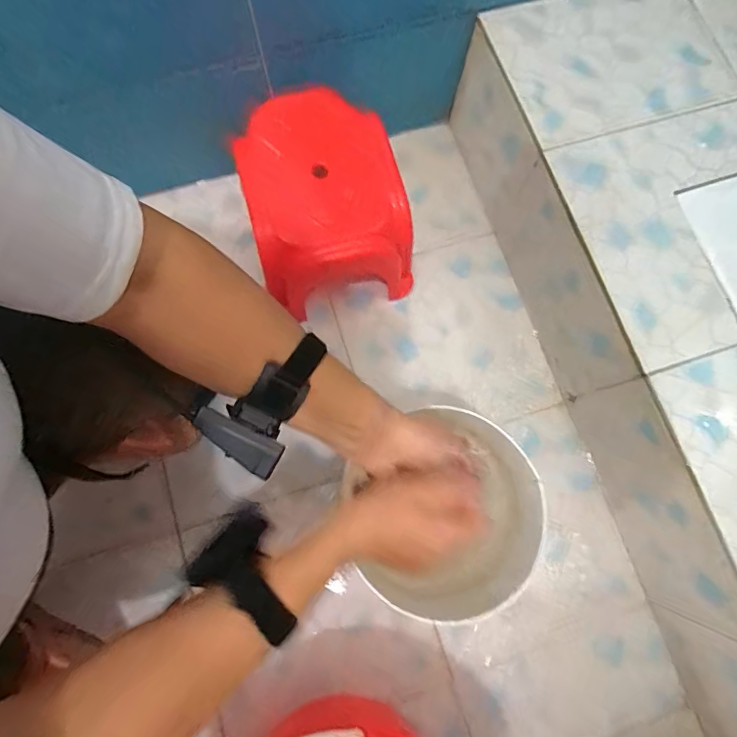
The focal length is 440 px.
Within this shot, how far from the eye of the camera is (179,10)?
1.642 ft

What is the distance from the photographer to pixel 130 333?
291 mm

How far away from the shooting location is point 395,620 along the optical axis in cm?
58.0

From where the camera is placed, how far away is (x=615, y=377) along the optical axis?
1.788 ft

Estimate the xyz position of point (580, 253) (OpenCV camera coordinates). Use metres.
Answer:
(0.254, -0.138, 0.529)

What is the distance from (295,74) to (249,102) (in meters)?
0.075

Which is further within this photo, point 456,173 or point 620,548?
point 456,173

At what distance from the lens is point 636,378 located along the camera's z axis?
0.507 meters

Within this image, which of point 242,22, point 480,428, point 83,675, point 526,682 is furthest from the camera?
point 526,682

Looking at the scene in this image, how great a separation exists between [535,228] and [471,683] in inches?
24.86

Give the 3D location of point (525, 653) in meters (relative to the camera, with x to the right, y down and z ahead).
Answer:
(0.216, 0.392, 0.606)

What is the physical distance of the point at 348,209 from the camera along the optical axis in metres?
0.565

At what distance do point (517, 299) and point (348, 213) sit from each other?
316mm

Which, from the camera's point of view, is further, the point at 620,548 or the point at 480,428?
the point at 620,548

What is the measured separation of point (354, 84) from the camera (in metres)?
0.633

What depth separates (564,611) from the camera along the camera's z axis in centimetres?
61.8

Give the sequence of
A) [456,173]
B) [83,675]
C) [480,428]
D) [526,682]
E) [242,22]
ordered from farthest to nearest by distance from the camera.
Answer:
[456,173], [526,682], [242,22], [480,428], [83,675]

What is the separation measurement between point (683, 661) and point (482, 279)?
596 mm

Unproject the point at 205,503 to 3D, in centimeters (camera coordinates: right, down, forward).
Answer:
(-22.9, 19.0, 62.1)

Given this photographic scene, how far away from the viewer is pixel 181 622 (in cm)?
27.3

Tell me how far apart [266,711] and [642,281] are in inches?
28.12

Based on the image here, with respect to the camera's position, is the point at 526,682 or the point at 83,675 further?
the point at 526,682

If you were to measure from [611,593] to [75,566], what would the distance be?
2.386ft
